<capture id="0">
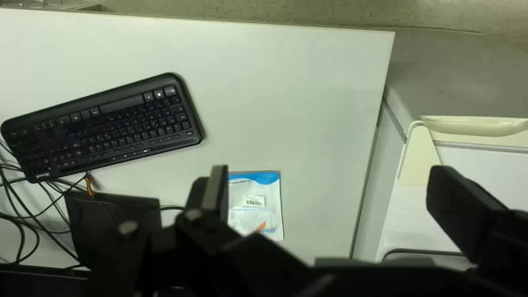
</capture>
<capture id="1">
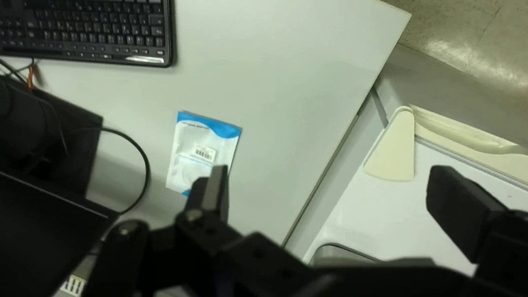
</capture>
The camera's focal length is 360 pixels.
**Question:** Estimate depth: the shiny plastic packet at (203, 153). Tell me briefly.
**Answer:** The shiny plastic packet at (203, 153) sits about 79.0 centimetres away.

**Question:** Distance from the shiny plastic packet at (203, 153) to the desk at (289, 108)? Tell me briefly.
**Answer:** Best guess: 21.7 centimetres.

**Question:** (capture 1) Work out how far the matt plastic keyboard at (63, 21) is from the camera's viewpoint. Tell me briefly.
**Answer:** Looks like 70.2 centimetres.

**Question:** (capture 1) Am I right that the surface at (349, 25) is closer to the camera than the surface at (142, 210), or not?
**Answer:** yes

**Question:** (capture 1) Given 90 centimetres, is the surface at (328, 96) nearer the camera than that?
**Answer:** yes

